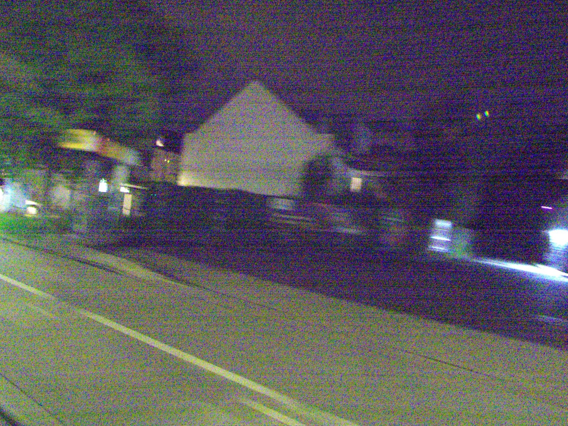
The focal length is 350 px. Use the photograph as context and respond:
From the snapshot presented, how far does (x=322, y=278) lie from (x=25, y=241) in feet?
23.9

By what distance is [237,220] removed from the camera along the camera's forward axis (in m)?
12.7

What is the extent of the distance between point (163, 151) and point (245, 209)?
2757 centimetres

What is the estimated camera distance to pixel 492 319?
6.40 meters

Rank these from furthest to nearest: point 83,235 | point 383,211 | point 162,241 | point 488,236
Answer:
point 488,236
point 383,211
point 162,241
point 83,235

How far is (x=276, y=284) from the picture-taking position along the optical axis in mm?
7213

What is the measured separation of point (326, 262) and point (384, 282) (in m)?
2.62

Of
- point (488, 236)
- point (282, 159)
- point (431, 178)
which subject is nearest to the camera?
point (282, 159)

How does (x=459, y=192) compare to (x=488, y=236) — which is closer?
(x=459, y=192)

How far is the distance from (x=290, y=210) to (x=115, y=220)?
235 inches

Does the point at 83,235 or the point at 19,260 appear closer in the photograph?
the point at 19,260

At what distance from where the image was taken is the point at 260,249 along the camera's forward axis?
12.4 metres

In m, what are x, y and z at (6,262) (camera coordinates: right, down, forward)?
(-5.20, 0.89, 6.29)

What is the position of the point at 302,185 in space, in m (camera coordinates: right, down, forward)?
(0.97, -1.37, 18.49)

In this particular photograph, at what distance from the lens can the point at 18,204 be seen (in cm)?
1392

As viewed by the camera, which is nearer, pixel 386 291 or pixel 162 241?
pixel 386 291

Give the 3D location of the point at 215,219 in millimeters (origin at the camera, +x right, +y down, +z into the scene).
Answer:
(-2505, 223, 12664)

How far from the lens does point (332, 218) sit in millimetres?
13353

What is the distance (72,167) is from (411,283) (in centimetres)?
1178

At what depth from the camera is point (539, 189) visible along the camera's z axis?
33975 millimetres

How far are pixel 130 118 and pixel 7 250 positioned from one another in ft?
13.1

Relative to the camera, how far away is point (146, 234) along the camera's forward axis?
12.4 meters

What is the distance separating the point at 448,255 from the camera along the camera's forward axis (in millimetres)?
20303
